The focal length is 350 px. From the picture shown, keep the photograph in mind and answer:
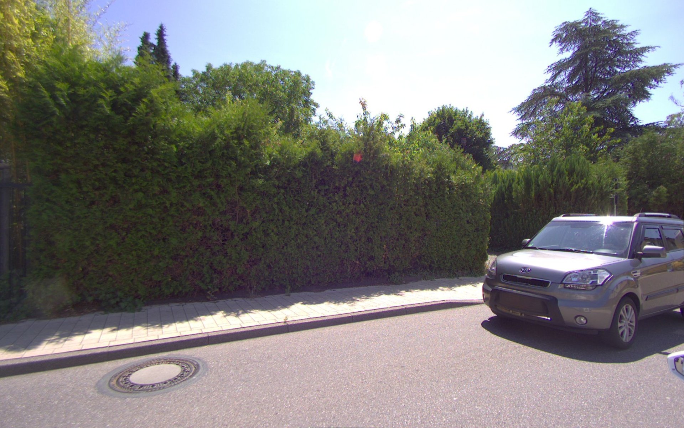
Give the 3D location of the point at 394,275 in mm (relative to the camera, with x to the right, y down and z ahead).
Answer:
(1120, 1259, 7851)

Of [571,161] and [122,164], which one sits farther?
[571,161]

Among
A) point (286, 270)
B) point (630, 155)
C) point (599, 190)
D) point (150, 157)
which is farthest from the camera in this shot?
point (630, 155)

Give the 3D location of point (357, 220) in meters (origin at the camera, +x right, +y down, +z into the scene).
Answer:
(0.27, 0.09, 7.35)

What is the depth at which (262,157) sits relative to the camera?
6217 millimetres

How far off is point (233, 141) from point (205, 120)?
21.0 inches

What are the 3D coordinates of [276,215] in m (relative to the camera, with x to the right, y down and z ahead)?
(-1.23, -0.02, 6.38)

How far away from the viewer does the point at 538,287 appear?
15.6ft

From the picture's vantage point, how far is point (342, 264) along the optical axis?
7.17 metres

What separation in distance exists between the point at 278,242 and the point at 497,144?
2725cm

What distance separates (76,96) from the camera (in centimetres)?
480

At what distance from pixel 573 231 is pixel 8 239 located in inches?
380

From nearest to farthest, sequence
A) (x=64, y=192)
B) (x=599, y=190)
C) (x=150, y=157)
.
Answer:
(x=64, y=192) → (x=150, y=157) → (x=599, y=190)

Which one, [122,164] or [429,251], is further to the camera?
[429,251]

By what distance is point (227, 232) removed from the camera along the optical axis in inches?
247

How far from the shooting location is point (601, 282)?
4.44m

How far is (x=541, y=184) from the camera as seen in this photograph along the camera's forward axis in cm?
1328

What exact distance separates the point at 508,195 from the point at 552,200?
1.68 meters

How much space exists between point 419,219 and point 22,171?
7016mm

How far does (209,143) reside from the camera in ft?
18.6

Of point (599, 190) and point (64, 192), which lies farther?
point (599, 190)

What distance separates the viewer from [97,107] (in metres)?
4.88

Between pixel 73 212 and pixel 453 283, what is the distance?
6915mm
